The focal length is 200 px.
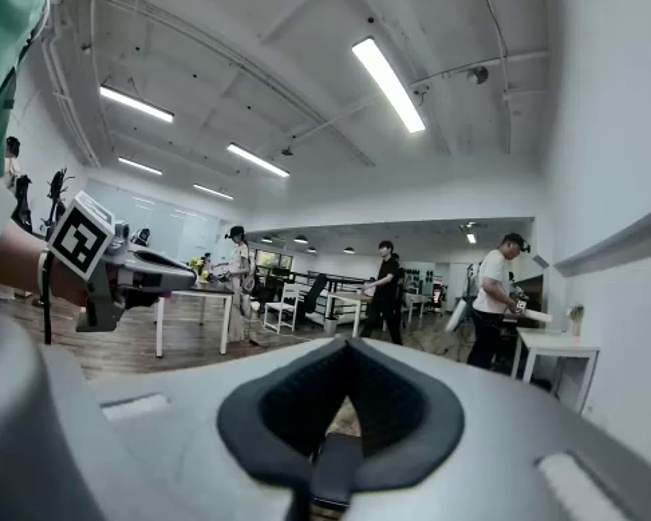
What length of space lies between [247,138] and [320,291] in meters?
3.83

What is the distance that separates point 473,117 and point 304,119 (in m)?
2.77

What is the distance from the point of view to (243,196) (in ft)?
21.80

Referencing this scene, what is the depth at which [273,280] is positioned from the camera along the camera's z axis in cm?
401.9

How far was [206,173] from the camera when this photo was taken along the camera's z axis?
6.01 meters

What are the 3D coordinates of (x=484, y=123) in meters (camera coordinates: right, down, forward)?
(2.167, -1.864, 1.899)

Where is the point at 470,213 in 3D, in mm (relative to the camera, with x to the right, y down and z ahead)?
(2182, -676, 2520)

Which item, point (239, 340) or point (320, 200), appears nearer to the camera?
point (239, 340)

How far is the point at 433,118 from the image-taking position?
2070 mm

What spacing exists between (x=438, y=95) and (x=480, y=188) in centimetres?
155.2

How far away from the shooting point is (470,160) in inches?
99.41

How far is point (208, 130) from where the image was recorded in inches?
151.17

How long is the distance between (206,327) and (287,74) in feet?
12.90

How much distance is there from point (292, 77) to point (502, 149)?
332.5cm

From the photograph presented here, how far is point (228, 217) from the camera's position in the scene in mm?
6530

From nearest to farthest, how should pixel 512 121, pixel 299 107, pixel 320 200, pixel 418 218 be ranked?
1. pixel 512 121
2. pixel 299 107
3. pixel 418 218
4. pixel 320 200

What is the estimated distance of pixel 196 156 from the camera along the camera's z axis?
17.125 feet

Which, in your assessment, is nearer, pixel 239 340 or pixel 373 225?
pixel 239 340

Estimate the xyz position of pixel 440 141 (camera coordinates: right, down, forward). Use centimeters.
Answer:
(188.8, -197.7, 268.1)

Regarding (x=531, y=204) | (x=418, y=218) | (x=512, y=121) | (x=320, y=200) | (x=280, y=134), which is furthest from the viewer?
(x=320, y=200)

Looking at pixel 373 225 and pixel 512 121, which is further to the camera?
pixel 373 225

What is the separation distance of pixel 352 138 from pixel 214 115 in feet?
9.48

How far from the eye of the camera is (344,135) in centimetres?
315.2
